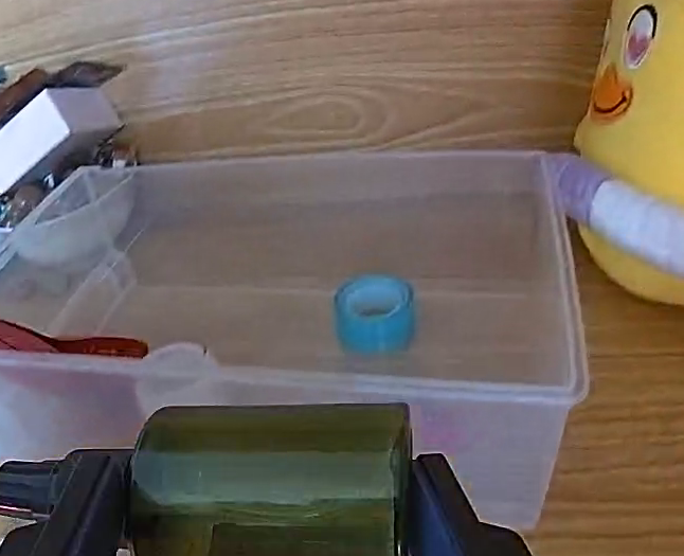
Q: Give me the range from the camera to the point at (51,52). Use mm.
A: 407
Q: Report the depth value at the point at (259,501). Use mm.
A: 103
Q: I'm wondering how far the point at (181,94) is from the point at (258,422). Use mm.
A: 348
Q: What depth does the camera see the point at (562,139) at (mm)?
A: 393
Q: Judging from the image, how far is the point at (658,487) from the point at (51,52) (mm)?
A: 442
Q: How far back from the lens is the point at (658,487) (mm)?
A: 221
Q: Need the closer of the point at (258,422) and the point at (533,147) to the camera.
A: point at (258,422)
